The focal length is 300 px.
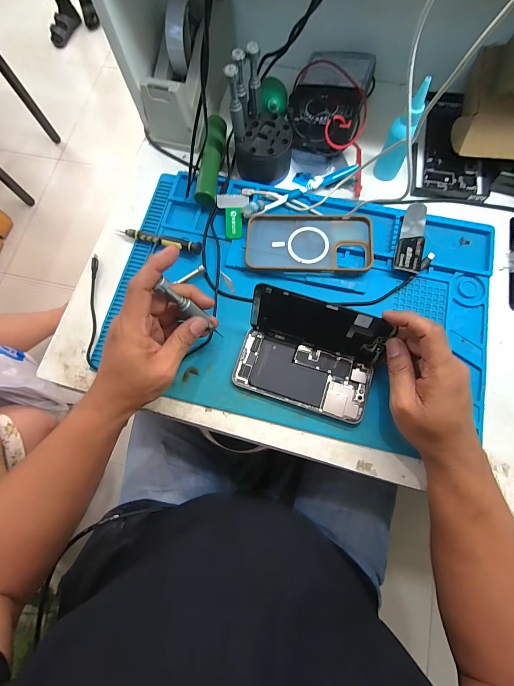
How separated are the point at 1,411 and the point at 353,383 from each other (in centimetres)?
77.9

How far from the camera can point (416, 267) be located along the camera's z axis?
38.3 centimetres

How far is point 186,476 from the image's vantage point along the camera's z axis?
20.26 inches

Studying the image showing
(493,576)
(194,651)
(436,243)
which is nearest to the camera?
(194,651)

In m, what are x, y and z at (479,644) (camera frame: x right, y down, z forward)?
(0.207, 0.281, 0.279)

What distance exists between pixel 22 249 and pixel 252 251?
144.1 cm

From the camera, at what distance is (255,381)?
363mm

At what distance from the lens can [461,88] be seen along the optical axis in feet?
1.50

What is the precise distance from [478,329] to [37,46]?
2.50m

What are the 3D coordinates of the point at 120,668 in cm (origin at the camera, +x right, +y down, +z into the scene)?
(-8.6, 20.5, 18.9)

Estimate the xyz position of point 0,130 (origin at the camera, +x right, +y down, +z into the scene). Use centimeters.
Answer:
(-119.7, -99.2, 140.0)

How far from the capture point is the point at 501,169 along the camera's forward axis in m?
0.41

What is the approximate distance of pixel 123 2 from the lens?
1.255ft

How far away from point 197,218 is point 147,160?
14.4 cm

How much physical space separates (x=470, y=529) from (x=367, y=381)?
0.539 ft

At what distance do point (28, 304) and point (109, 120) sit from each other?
102.7 centimetres

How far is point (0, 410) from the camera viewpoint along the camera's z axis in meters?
0.69

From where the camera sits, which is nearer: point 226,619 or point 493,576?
point 226,619

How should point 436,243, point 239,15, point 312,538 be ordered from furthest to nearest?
point 239,15
point 436,243
point 312,538

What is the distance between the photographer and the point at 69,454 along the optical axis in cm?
29.0

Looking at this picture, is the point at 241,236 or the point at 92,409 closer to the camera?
the point at 92,409

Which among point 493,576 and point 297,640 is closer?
point 297,640

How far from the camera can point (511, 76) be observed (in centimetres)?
37.0
